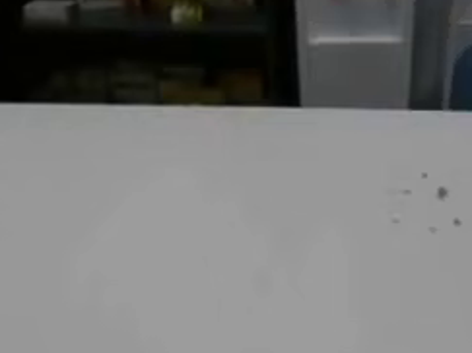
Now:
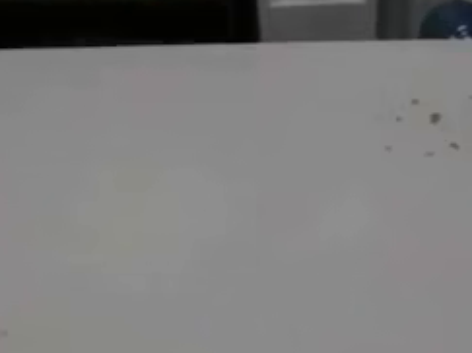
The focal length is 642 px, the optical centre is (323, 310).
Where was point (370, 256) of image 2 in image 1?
[368, 328]
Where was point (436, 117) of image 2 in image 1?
[442, 191]
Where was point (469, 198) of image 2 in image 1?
[463, 276]
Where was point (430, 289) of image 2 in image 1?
out of view
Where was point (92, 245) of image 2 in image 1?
[125, 303]
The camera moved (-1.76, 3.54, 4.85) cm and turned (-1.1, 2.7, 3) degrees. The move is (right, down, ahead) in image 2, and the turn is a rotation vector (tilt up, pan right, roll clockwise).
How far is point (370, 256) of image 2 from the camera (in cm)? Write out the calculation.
In image 1: (368, 328)
Lens distortion: small
Corrected for the turn = (368, 328) rotated by (1.1, -2.7, -3) degrees = (338, 314)
Shift in y = 314 − 256 = 58 px
Pixels from centre = 314 − 310 = 4 px
Depth = (focal length × move down − pixels from centre × move ahead) / shift = (642 × 3.54 − 4 × 4.85) / 58 = (2272.68 − 19.4) / 58 = 2253.28 / 58 = 38.8 cm
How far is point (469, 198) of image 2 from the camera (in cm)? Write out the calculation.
In image 1: (463, 276)
Lens distortion: small
Corrected for the turn = (463, 276) rotated by (1.1, -2.7, -3) degrees = (430, 258)
Shift in y = 258 − 198 = 60 px
Pixels from centre = 258 − 310 = -52 px
Depth = (focal length × move down − pixels from centre × move ahead) / shift = (642 × 3.54 − (-52) × 4.85) / 60 = (2272.68 − (-252.2)) / 60 = 2524.88 / 60 = 42.1 cm
